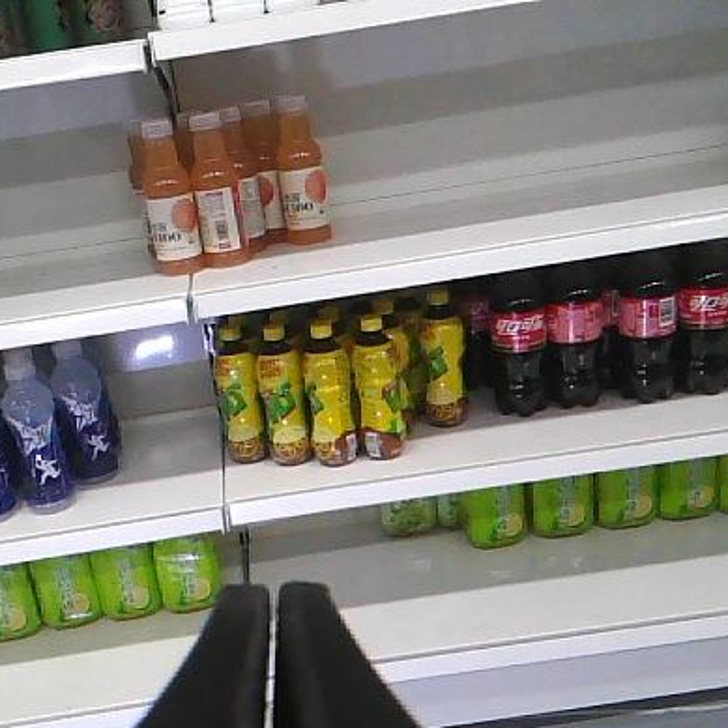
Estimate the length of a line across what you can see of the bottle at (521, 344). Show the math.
True size ≈ 7.3 cm
Opposite edges: (493, 344), (545, 344)
Size in pixels = 545 − 493 = 52 px
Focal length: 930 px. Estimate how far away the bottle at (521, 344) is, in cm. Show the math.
Depth = focal length × true size / size in pixels = 930 × 7.3 / 52 = 130.6 cm
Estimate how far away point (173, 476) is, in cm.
136.6
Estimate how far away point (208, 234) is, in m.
1.233
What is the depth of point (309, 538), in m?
1.614
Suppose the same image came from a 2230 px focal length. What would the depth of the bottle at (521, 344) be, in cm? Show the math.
Depth = focal length × true size / size in pixels = 2230 × 7.3 / 52 = 313.1 cm
